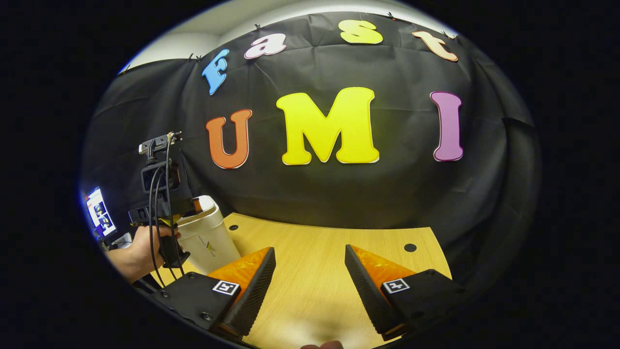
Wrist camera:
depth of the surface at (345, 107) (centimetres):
48.7
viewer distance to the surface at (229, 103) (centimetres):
60.3
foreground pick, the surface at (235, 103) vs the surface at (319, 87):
surface at (319, 87)
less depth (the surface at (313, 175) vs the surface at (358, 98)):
surface at (358, 98)
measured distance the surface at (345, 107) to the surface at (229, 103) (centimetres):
55.3
